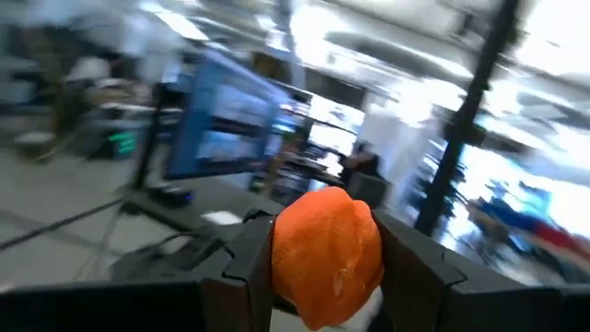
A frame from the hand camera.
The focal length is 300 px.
How far from the camera would you say the point at (x=273, y=34) is?
Options: 3.19 m | 2.19 m | 4.64 m
4.64 m
Give me the depth of the point at (x=557, y=210).
Options: 6.36 m | 2.41 m | 3.91 m
3.91 m
Tell me if the point at (x=534, y=250) is beyond 7.2 m from the camera.
Options: Yes | No
No
